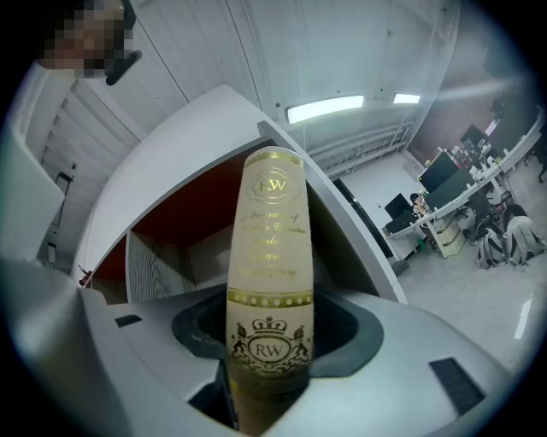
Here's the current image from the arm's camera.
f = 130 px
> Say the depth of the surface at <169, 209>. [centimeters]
15.5 centimetres
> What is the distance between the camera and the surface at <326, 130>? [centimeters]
193.4 centimetres
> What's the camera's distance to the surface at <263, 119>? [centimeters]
40.8 centimetres
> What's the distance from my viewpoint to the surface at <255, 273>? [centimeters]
6.1 centimetres
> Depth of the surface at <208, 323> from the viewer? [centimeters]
4.9 centimetres
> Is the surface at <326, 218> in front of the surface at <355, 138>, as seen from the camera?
Yes
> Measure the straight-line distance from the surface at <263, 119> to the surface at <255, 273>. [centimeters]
52.4 centimetres
